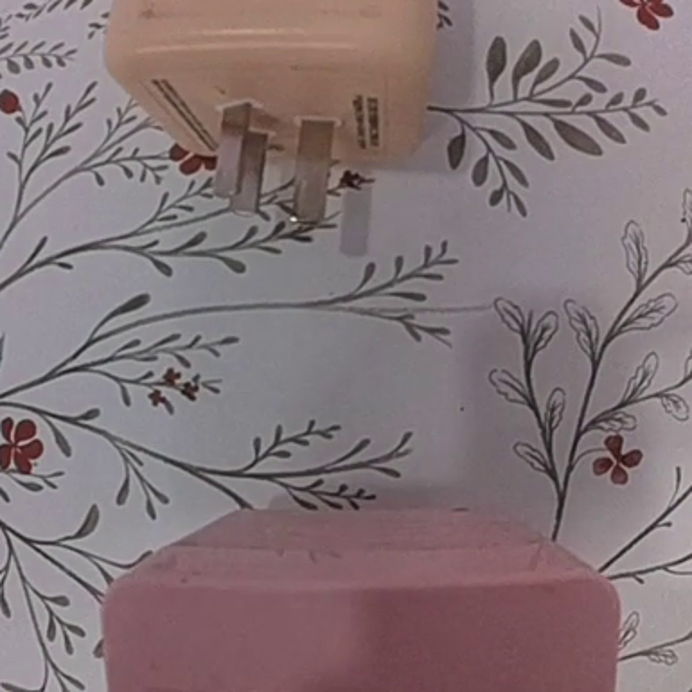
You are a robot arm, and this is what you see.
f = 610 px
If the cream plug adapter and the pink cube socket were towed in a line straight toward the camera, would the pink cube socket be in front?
yes
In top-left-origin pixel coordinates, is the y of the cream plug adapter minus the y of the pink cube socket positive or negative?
negative
